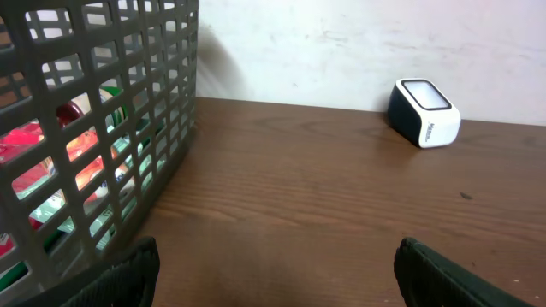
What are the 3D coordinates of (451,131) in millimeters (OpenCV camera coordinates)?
(312, -39, 481)

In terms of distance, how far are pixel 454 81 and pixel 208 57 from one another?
512mm

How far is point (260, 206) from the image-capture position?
33.9cm

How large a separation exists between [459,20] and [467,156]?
0.257 meters

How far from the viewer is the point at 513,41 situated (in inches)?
20.77

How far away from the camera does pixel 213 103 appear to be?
0.582 m

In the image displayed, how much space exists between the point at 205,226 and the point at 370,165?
26.4 centimetres

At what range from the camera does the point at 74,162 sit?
164 millimetres

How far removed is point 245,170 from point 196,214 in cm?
10.1

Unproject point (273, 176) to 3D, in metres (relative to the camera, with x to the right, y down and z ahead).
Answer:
(0.000, 0.032, 0.391)

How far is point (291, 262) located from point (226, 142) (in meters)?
0.240

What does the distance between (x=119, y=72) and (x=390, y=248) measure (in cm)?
30.3

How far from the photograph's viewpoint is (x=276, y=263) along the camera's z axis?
274mm

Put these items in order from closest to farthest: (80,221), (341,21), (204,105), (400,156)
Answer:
1. (80,221)
2. (400,156)
3. (341,21)
4. (204,105)

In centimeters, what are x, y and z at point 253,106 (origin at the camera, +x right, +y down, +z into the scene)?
(-4.1, -9.8, 58.3)

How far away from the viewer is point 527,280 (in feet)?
0.907

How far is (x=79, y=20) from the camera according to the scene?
0.486 feet

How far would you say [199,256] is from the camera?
0.900 feet

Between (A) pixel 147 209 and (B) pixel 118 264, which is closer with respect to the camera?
(B) pixel 118 264

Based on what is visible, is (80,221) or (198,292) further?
(198,292)

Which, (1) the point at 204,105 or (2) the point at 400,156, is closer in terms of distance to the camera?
(2) the point at 400,156

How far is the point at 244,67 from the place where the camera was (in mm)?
578

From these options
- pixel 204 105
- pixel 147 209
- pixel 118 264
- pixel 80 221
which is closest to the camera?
pixel 118 264
